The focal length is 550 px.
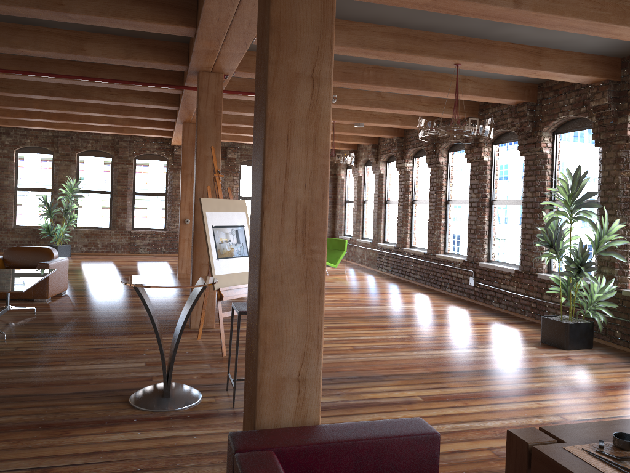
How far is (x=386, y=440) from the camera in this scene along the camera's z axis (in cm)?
220

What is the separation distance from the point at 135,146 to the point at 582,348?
12373 millimetres

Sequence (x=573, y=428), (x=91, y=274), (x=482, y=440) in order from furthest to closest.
1. (x=91, y=274)
2. (x=482, y=440)
3. (x=573, y=428)

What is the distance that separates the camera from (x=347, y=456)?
2.15 meters

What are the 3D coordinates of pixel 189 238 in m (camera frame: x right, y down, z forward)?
(-2.49, 0.54, 10.79)

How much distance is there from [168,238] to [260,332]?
13651 mm

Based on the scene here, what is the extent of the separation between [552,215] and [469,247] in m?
3.11

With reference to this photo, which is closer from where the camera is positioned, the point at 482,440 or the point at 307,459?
the point at 307,459

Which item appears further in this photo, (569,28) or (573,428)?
(569,28)

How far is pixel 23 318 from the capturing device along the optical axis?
6.79 metres

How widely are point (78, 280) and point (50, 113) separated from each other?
12.3 ft

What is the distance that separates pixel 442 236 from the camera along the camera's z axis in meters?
10.6

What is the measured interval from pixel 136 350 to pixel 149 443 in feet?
7.33

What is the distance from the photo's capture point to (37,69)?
7.33 m

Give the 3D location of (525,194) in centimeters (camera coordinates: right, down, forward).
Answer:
(310, -25, 805)

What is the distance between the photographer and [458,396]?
4.49m

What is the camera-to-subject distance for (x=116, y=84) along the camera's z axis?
7.63 metres

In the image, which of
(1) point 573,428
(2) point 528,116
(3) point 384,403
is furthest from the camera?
(2) point 528,116

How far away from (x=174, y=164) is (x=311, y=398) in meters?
13.7

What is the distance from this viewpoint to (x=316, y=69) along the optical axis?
233 centimetres

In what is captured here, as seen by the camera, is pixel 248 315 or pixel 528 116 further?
pixel 528 116

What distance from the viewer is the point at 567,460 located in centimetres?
215

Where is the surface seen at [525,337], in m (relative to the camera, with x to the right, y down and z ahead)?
(2.60, 1.56, 6.72)
